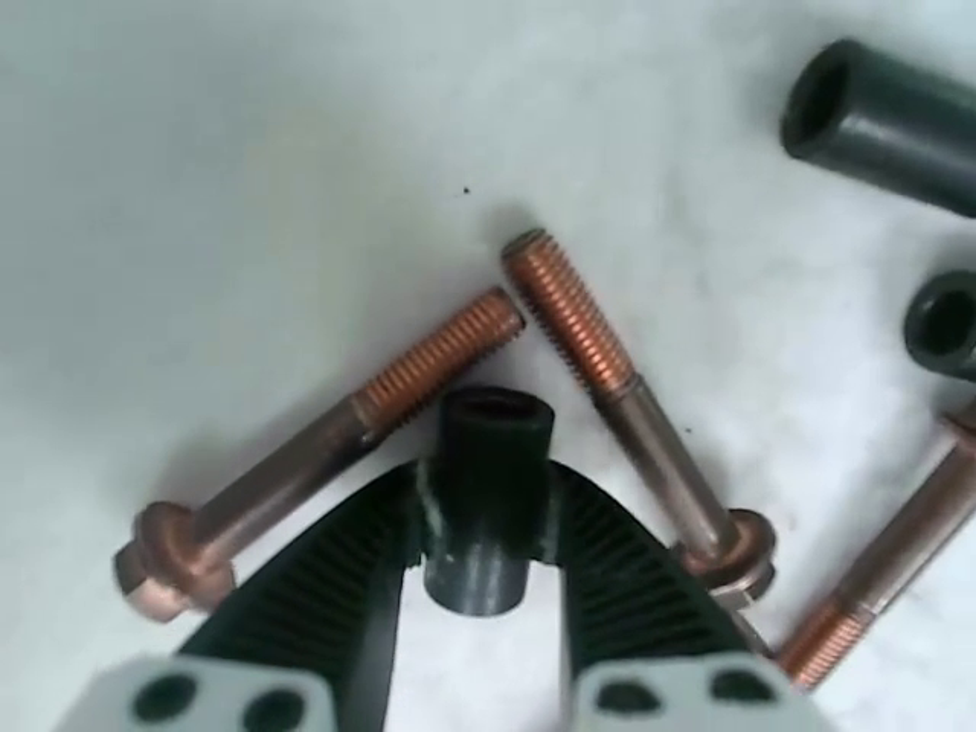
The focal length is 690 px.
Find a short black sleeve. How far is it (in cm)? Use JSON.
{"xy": [488, 444], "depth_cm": 11.5}
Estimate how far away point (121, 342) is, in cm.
13.2
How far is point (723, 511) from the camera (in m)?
0.148
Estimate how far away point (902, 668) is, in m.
0.183
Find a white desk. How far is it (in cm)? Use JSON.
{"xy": [229, 183], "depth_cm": 12.4}
